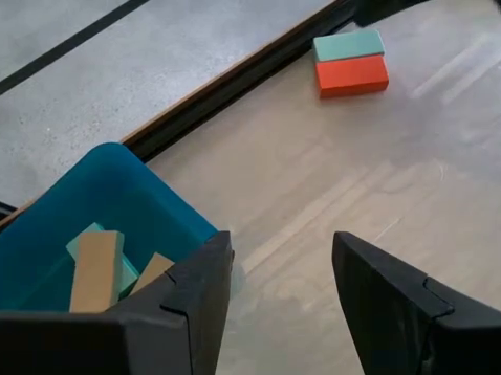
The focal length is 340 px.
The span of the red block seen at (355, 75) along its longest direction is 6.2 centimeters.
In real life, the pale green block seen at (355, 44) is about 6.1 centimeters long.
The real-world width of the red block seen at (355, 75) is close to 3.2 centimeters.
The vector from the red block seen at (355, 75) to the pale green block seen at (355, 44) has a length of 3.5 centimeters.
